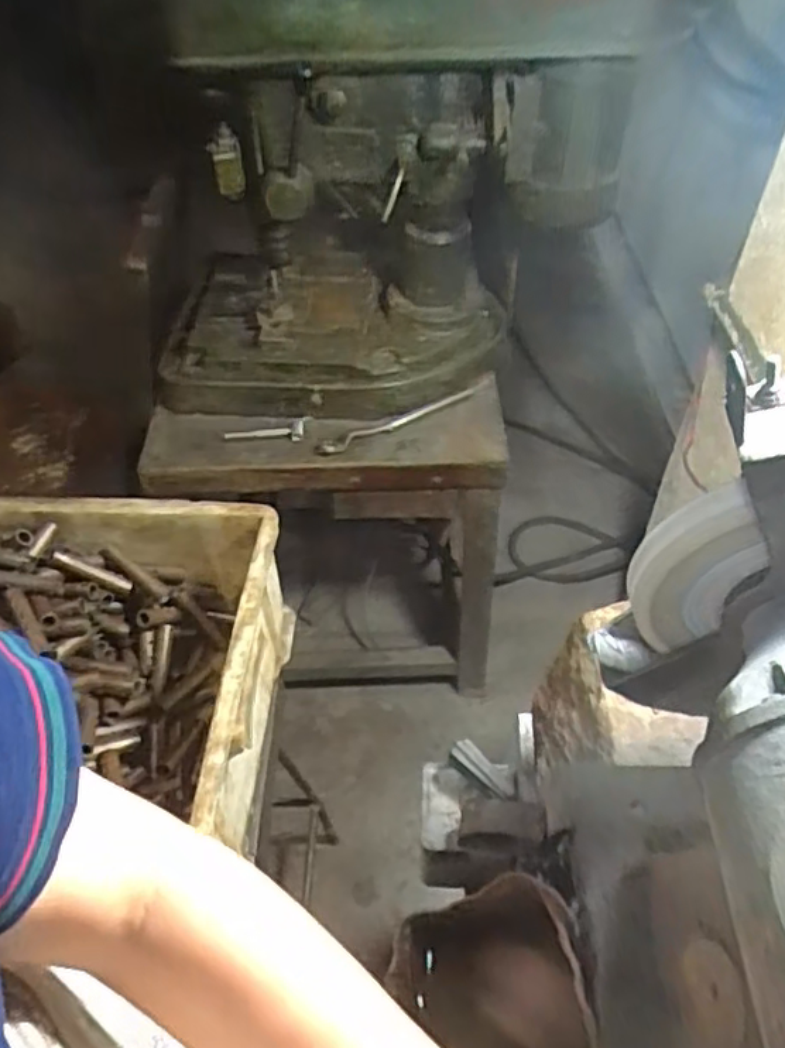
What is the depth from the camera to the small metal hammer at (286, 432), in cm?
112.7
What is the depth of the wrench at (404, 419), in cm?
113.7
